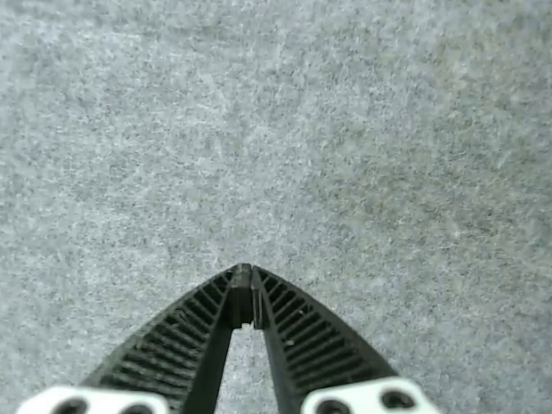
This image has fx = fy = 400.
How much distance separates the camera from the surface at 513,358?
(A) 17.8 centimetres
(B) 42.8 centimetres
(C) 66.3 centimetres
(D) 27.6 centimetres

(A) 17.8 centimetres

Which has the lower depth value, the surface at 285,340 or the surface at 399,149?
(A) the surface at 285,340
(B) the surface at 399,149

(A) the surface at 285,340

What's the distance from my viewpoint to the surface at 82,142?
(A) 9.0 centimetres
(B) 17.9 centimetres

(B) 17.9 centimetres

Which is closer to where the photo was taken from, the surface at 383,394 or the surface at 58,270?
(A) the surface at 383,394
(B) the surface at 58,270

(A) the surface at 383,394

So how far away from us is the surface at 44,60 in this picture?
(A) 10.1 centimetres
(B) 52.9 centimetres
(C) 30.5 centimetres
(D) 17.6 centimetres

(D) 17.6 centimetres

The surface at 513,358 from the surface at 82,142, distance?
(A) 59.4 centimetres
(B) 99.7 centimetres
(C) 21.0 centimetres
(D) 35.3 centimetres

(C) 21.0 centimetres

